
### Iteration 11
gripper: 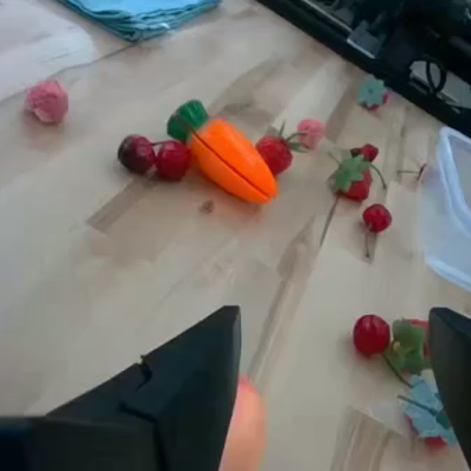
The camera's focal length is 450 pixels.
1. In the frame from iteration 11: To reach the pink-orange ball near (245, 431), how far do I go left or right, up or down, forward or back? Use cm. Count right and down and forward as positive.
(-3.1, +8.2, +5.5)

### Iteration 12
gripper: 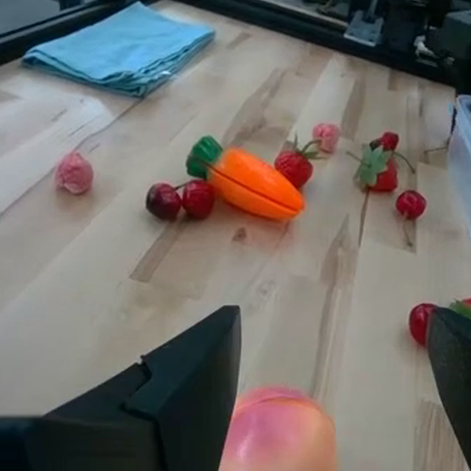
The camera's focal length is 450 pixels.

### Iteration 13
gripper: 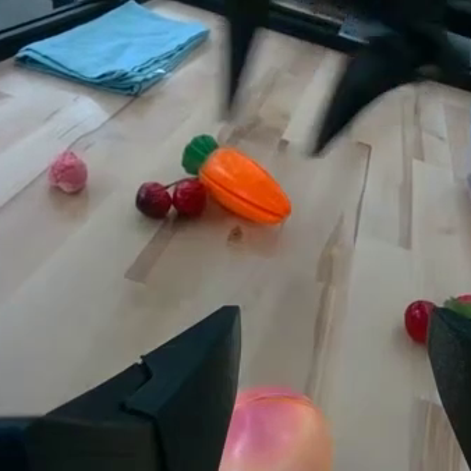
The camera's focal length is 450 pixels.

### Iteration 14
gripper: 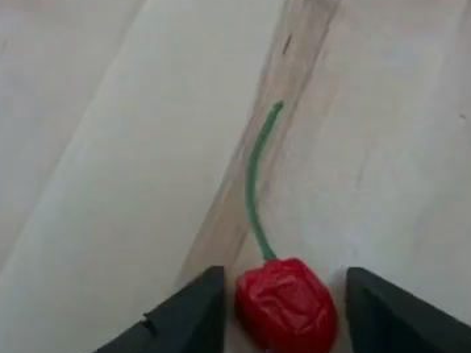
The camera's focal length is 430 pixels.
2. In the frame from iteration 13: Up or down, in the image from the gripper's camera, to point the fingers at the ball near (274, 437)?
down
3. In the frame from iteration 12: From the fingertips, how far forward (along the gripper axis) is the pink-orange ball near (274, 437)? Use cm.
5.2
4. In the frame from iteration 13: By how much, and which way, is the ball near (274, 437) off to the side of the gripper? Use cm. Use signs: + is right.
-1.9
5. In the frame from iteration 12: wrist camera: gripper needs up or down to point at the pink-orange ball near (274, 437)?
down
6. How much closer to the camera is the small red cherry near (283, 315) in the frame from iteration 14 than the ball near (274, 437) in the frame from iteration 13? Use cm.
9.0
